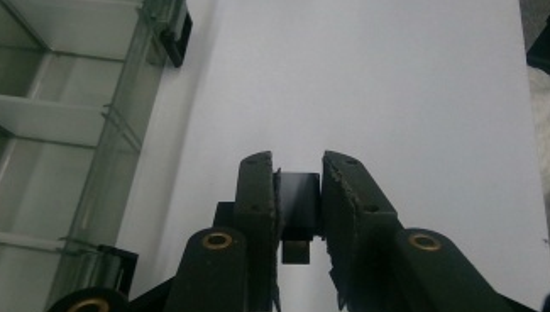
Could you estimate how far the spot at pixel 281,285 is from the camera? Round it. Roughly 15 centimeters
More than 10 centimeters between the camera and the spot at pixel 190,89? Yes
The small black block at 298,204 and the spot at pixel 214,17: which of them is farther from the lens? The spot at pixel 214,17
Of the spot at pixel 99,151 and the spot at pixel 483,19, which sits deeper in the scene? The spot at pixel 483,19
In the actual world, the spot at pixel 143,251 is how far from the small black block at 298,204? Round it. Roughly 10 centimeters
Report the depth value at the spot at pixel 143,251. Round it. Roughly 16 centimeters
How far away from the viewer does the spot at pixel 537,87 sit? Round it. Roughly 29 centimeters
